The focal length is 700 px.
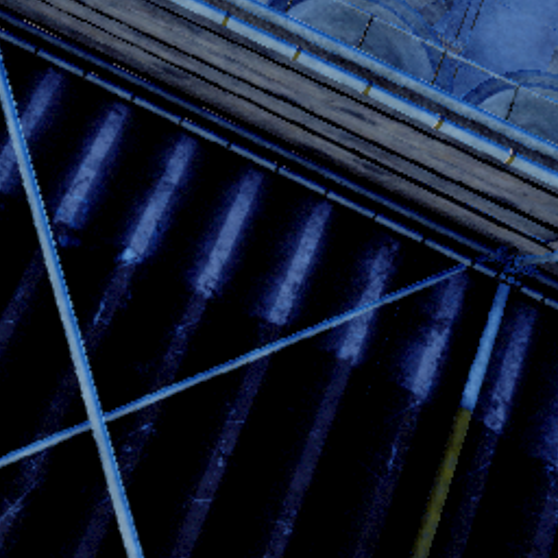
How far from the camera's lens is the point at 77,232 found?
4347mm

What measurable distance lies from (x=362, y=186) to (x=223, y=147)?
96cm

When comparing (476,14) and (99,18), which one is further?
(476,14)

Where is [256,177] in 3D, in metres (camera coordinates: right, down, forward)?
(-0.17, -0.69, 4.64)

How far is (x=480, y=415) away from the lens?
16.2 ft

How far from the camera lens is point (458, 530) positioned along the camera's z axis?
4795mm

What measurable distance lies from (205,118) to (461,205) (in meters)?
1.64

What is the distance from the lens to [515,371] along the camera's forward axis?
5.01m

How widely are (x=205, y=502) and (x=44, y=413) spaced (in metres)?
1.08

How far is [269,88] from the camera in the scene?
3.86m

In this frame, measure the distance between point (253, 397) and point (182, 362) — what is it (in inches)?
19.2

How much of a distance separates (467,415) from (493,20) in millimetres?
32799

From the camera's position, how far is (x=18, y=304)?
164 inches

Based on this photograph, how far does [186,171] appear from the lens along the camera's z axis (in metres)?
4.54

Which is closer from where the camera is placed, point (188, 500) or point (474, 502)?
point (188, 500)

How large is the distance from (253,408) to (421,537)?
3.84ft

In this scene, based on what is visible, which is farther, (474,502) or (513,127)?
(474,502)

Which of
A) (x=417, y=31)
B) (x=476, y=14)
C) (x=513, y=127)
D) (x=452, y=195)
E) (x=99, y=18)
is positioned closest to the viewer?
(x=513, y=127)

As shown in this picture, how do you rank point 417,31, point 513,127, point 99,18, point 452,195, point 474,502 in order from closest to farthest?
point 513,127 → point 99,18 → point 452,195 → point 474,502 → point 417,31

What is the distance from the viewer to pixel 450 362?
502cm

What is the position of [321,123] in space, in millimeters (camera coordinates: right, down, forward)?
(229, -917, 4033)

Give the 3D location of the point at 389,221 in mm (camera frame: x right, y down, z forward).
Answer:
(677, -411, 4717)

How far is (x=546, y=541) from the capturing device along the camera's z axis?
16.2 feet
